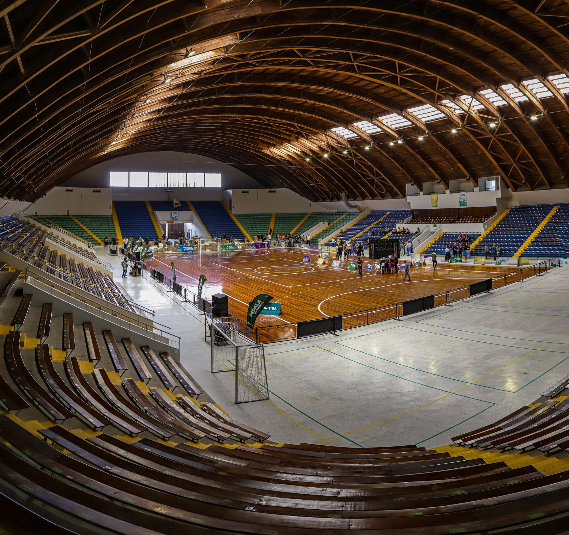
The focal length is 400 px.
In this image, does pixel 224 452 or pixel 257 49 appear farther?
pixel 257 49

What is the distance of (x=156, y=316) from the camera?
19.6m

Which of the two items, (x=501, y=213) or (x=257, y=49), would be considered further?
(x=501, y=213)

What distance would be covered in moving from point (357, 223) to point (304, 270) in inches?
1068

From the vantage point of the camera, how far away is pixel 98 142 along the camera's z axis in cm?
3216

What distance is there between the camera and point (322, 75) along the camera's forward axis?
31.2 meters

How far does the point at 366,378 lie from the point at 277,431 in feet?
12.9

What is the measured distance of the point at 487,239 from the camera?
42.7m

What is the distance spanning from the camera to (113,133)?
30.6 meters

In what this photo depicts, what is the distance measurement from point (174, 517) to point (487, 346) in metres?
14.2

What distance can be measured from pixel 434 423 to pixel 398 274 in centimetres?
2503

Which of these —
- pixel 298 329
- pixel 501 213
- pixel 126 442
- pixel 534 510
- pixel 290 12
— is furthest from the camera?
pixel 501 213

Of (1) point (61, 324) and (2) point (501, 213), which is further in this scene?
(2) point (501, 213)

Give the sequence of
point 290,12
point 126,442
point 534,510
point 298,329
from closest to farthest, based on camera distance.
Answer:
point 534,510 → point 126,442 → point 298,329 → point 290,12

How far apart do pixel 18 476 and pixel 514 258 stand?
4230 cm

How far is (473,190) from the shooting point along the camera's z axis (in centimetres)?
4634

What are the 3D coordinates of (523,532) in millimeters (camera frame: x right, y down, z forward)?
(1894, 2099, 3193)

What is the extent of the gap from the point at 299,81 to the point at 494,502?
31.6 m

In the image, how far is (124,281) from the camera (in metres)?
30.5

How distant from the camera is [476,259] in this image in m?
38.4

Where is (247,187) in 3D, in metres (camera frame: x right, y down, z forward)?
(-6.77, -14.65, 74.25)

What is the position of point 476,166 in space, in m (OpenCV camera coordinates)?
(20.68, -10.92, 43.53)

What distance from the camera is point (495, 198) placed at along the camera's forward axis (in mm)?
44344
